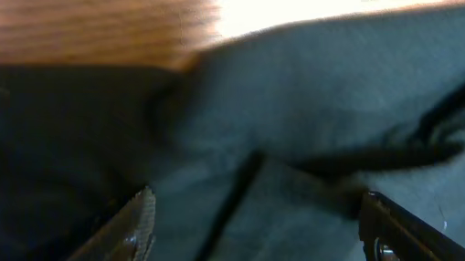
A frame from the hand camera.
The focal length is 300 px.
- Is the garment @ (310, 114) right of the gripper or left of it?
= right
